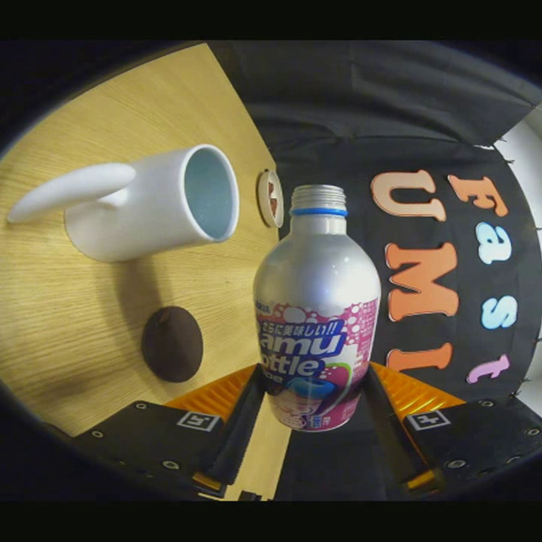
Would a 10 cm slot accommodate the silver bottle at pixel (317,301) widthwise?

Yes

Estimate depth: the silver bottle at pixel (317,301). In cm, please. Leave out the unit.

10.1

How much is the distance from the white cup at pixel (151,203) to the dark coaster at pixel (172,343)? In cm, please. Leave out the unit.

17.9

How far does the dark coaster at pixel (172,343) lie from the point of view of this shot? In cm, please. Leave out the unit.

22.1

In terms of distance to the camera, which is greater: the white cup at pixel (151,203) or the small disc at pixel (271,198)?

small disc

